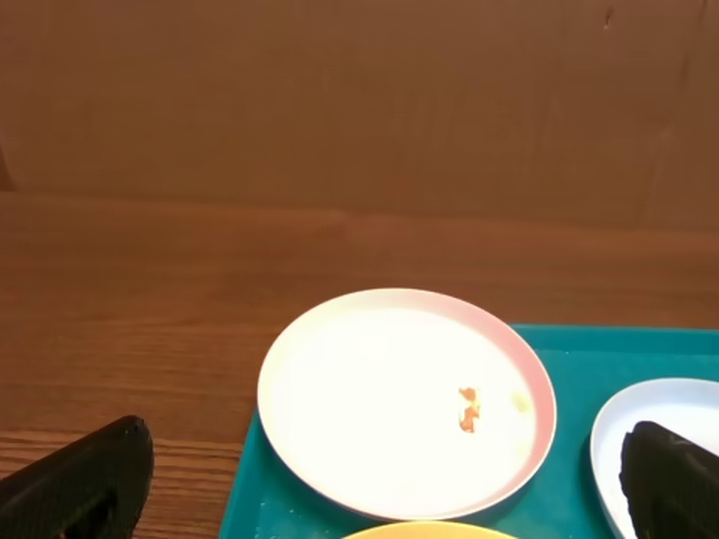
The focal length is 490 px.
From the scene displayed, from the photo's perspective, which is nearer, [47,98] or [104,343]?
[104,343]

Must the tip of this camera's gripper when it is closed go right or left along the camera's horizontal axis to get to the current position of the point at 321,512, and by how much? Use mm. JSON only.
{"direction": "left", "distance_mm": 25}

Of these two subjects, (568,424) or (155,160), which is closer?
(568,424)

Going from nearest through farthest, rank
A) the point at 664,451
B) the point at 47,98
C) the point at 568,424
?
the point at 664,451, the point at 568,424, the point at 47,98

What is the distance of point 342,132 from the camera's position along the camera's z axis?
1.897 ft

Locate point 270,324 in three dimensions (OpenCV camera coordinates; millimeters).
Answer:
(-73, 45, 409)

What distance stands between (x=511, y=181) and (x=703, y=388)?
1.109ft

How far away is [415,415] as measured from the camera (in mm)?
312

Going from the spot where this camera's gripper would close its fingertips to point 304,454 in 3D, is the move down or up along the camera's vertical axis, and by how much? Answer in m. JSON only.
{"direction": "down", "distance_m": 0.073}

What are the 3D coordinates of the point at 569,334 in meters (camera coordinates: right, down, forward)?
(0.170, 0.053, 0.383)

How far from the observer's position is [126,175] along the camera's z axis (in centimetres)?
62.5

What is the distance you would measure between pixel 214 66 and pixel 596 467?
536mm

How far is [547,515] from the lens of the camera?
0.842 feet

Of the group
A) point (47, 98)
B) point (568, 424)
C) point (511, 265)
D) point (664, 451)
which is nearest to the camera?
point (664, 451)

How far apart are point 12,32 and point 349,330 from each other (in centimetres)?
52.0

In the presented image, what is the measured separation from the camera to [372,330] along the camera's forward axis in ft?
1.208

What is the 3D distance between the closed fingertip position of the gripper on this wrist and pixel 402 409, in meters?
0.230

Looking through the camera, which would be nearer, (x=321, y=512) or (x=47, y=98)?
(x=321, y=512)

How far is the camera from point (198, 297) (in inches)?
17.42

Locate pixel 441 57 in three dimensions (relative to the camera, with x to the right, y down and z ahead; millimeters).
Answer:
(91, -234, 532)

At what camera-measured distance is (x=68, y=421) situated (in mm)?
317

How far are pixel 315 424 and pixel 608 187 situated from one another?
48.4 cm

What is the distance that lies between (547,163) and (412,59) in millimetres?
204

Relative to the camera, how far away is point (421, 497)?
0.866ft

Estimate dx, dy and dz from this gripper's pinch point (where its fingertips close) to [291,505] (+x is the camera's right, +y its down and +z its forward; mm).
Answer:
(-41, 93, 169)

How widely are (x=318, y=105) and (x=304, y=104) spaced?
16 millimetres

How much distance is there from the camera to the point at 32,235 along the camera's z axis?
535 millimetres
